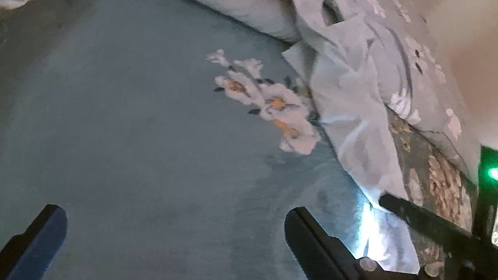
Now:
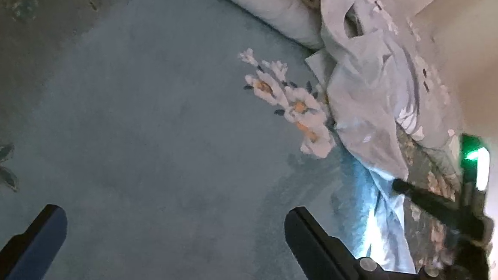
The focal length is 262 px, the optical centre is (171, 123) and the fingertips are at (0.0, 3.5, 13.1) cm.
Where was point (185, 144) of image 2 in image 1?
[153, 154]
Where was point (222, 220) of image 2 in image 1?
[195, 228]
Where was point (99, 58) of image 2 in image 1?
[65, 77]
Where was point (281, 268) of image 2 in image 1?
[263, 274]
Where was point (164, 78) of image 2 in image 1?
[130, 89]
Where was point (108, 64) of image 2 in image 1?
[73, 82]
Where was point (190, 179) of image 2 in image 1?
[160, 189]
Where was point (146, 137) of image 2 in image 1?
[113, 151]
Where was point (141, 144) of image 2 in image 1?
[108, 158]
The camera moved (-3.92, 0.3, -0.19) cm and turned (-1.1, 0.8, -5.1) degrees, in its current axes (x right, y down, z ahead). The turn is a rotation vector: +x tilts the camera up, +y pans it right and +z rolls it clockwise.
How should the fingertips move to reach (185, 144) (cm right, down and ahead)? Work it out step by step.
Same point in image 1: (153, 154)
Lens distortion: small
Corrected for the turn = (153, 154) rotated by (1.1, -0.8, 5.1) degrees = (147, 147)
Disparity in x = 147 - 185 = -38 px
Pixels from centre = 147 - 171 = -24 px
Depth = (focal length · move right - pixels from centre · move ahead) / disparity = (262 · (-3.92) - (-24) · (-0.19)) / (-38) = (-1027.04 - 4.56) / (-38) = -1031.6 / (-38) = 27.1 cm
Right of the camera = (x - centre x) · depth / focal length = (185 - 171) · 27.1 / 262 = 1.4 cm
Down from the camera = (y - centre y) · depth / focal length = (144 - 123) · 27.1 / 262 = 2.2 cm
Offset = (right, down, depth) - fingertips = (1.4, 2.2, 27.1) - (0.0, 3.5, 13.1) = (1.4, -1.3, 14.0) cm
Between the fingers? no
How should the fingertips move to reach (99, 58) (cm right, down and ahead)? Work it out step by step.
Same point in image 1: (65, 77)
Lens distortion: too large to triangulate
Estimated depth ≈ 27.2 cm
Right of the camera ≈ -7.8 cm
Down from the camera ≈ -7.0 cm
Offset = (right, down, depth) - fingertips = (-7.8, -7.0, 27.2) - (0.0, 3.5, 13.1) = (-7.8, -10.5, 14.1) cm
Between the fingers? no
